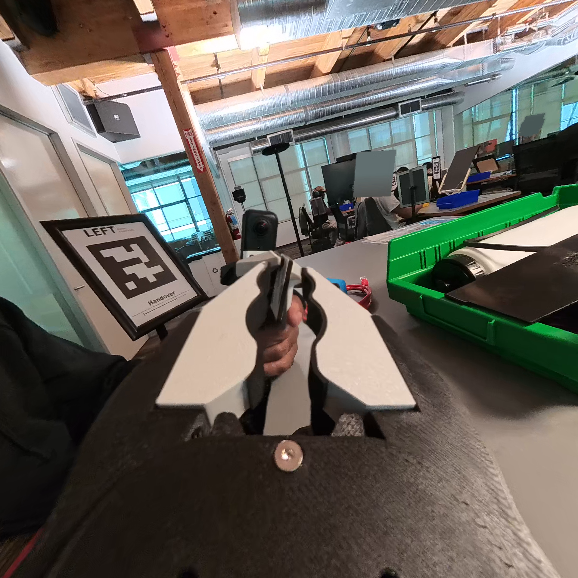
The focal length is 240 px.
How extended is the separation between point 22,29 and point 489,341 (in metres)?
4.100

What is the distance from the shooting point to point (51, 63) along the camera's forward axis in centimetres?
233.4

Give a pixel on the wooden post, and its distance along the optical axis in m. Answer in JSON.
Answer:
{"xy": [200, 175], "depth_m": 2.837}

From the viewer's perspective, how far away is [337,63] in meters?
4.325

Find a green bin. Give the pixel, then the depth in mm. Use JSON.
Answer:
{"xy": [453, 312], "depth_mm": 230}

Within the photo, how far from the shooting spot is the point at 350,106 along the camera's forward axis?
190.63 inches

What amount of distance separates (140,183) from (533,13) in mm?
7422

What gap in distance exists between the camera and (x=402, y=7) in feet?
7.719

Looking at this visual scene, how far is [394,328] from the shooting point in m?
0.306

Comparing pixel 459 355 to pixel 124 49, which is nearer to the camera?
pixel 459 355

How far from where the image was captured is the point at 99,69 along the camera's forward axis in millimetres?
2513

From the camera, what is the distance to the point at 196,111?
13.135 ft

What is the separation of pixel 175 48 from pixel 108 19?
583mm

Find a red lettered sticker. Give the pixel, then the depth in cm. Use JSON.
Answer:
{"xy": [194, 150], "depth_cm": 276.1}

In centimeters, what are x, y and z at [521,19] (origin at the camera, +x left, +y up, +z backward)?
(-391.2, 454.0, -408.0)

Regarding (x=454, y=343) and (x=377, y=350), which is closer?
(x=377, y=350)

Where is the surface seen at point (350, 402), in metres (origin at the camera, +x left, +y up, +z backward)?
(-0.017, -0.031, -0.067)

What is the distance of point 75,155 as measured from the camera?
8.728 ft

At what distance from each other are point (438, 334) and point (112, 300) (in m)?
0.613

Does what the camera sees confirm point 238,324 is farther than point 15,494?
No
